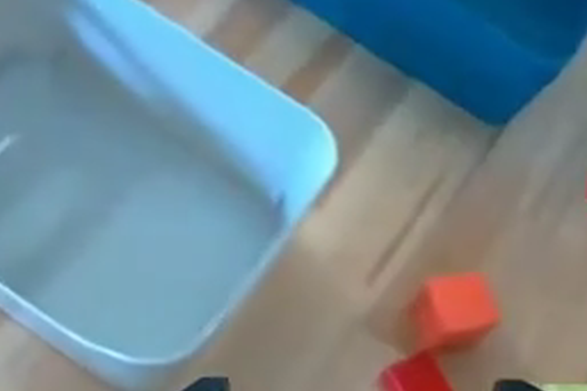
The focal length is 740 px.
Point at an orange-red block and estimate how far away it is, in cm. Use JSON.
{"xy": [455, 307], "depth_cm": 35.8}
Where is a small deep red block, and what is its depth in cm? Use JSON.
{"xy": [416, 385], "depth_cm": 35.5}
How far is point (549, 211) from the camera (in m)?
0.427
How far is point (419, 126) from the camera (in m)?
0.435
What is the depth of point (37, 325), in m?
0.322
